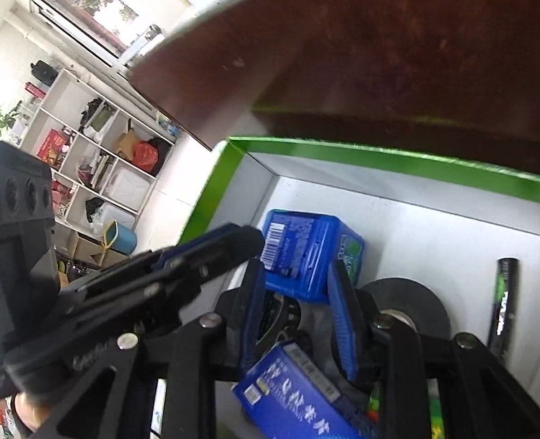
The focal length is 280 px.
Question: I'd like the distance from the camera to pixel 107,78. Answer in a sentence.
Answer: The camera is 1.666 m from pixel 107,78.

Question: Who is nearer to the camera, the blue medicine carton at pixel 305,415 or the black tape roll at pixel 410,301? Answer in a sentence.
Answer: The blue medicine carton is closer.

Question: Find the real distance, not the image one, between pixel 120,205 and the blue medicine carton at pixel 305,415. Tell me briefly.
Answer: 2.247 m or so.

Question: Measured from the camera, is pixel 120,205 farther than the box at pixel 432,170? Write 1 for yes and 0 for no.
Answer: 1

Question: Tell me the distance from the viewpoint to pixel 266,10. Tell me briefly.
Answer: Around 0.096 m.

Question: How far does the camera sit from pixel 371,89? Tell me briefly.
Answer: Roughly 0.115 m from the viewpoint.

Question: Which one is less deep in the scene, pixel 479,109 or the black marker at pixel 503,306? Tell me briefly.
Answer: Pixel 479,109, by the look of it.

Question: please estimate depth for pixel 84,303
Tell me briefly.
Answer: Roughly 0.100 m from the viewpoint.

